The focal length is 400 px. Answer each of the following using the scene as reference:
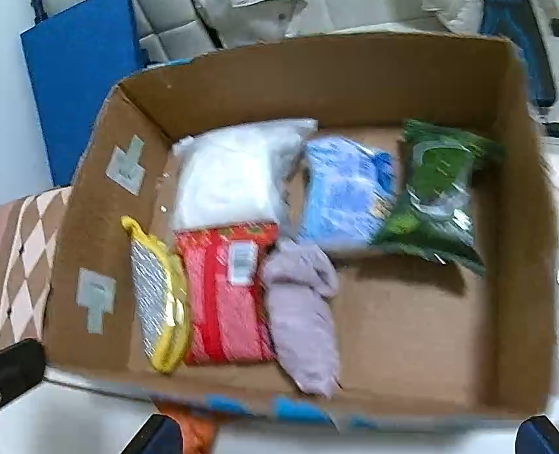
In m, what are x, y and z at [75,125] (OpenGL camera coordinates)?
(-0.484, 0.255, -0.849)

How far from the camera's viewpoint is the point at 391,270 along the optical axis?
29.6cm

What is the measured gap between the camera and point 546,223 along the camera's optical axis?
184 millimetres

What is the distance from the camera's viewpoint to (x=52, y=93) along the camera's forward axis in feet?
2.713

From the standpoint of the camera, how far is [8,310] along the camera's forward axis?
44.2cm

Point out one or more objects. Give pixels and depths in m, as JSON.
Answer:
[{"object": "green packet", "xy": [436, 200], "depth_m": 0.257}, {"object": "white bag", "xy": [237, 174], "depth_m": 0.307}, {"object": "open cardboard box", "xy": [521, 278], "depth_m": 0.217}, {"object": "yellow-edged silver scrubber", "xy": [155, 291], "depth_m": 0.318}, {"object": "red packet", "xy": [223, 291], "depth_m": 0.285}, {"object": "light blue packet", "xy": [344, 193], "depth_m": 0.295}]

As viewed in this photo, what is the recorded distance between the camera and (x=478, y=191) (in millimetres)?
295

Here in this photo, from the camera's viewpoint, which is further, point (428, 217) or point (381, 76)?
point (381, 76)

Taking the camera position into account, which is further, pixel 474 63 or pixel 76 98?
pixel 76 98

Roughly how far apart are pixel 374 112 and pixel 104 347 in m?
0.306

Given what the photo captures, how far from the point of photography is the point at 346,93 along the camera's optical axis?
0.318 m

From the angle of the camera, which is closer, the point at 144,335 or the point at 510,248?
the point at 510,248

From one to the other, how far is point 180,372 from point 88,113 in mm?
743

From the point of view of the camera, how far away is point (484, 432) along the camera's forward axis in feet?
0.771

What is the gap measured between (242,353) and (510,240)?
20.8 cm

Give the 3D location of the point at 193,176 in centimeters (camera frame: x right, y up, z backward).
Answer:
(-6.9, 4.2, -31.7)

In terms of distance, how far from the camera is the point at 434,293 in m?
0.280

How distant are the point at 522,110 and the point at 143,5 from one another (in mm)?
896
